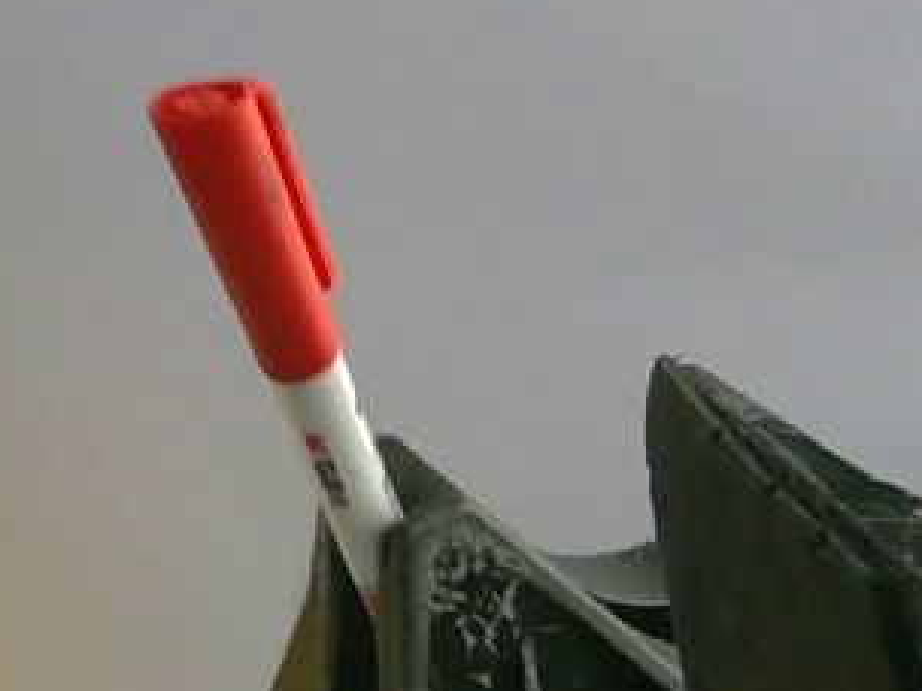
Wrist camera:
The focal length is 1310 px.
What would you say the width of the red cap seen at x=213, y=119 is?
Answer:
~13mm
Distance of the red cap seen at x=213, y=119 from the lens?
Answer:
~145mm
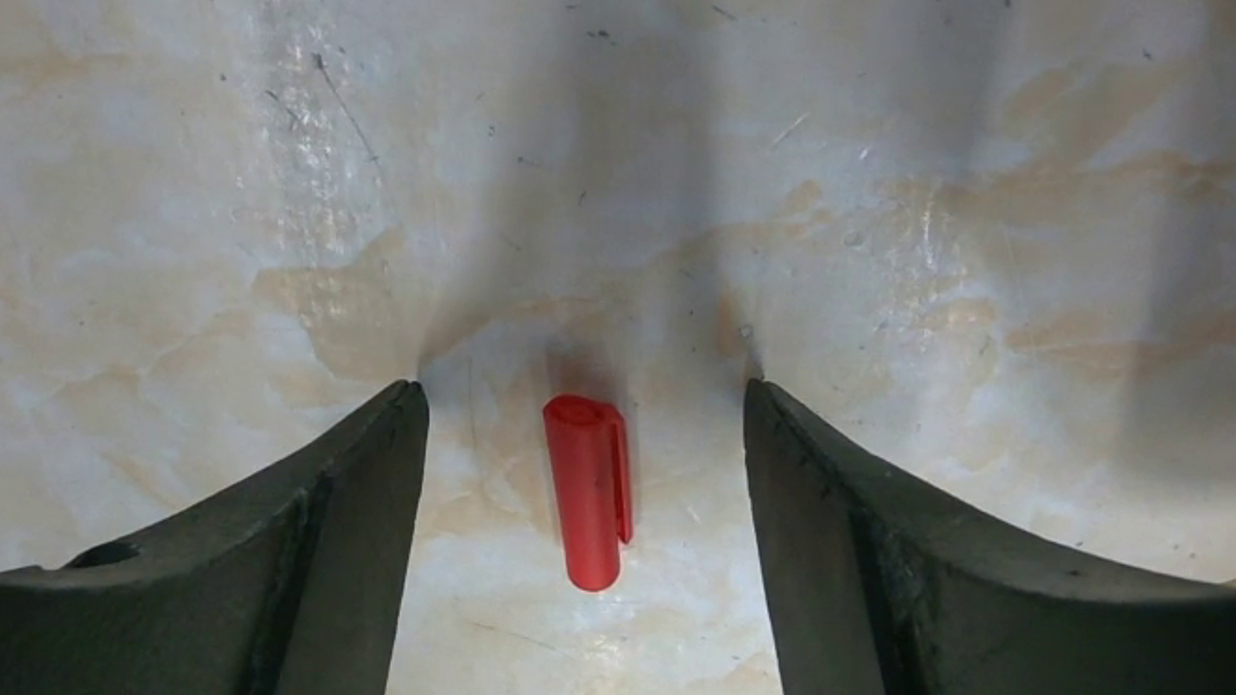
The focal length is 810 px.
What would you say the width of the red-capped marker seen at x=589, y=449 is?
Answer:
~14mm
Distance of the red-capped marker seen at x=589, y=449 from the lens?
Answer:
~148mm
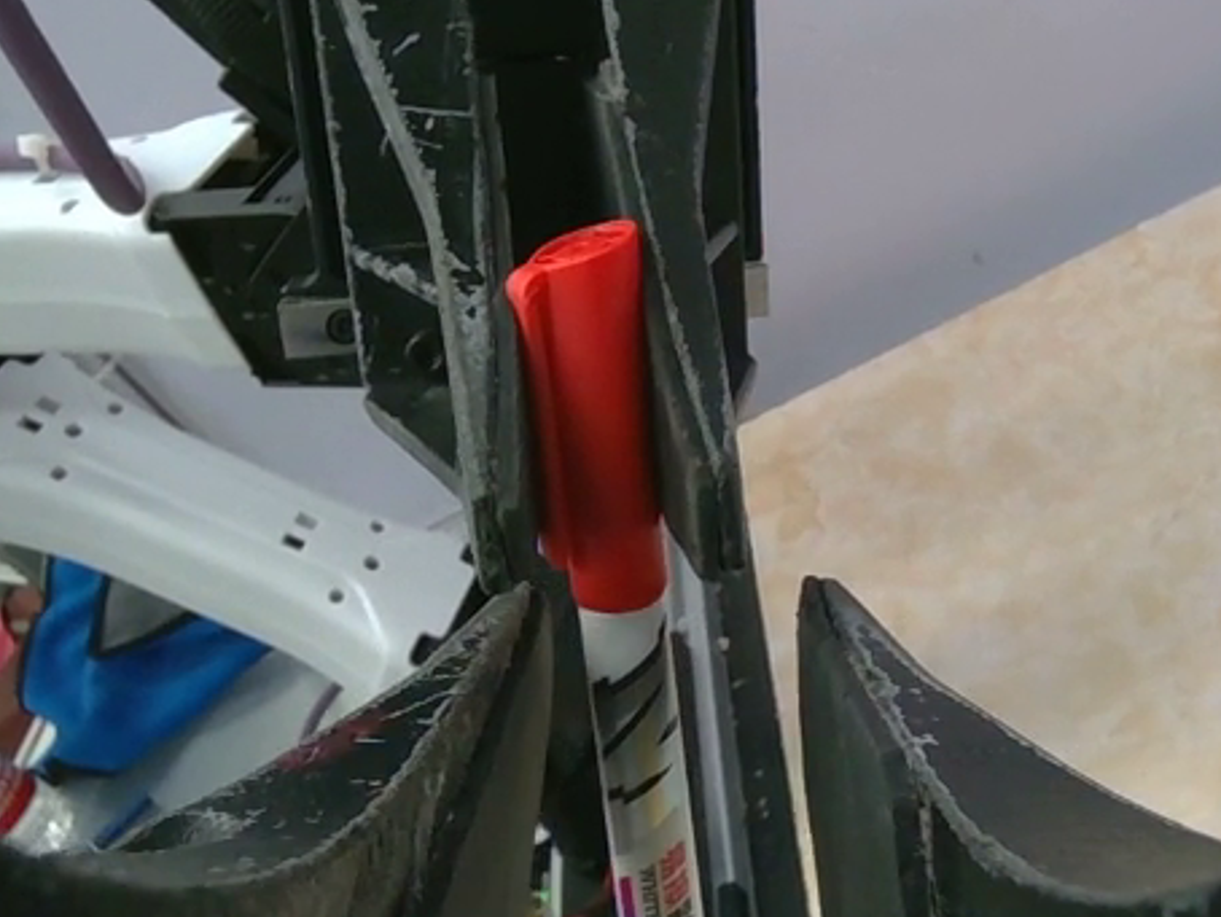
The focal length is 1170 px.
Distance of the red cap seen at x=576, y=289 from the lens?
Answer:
~121mm
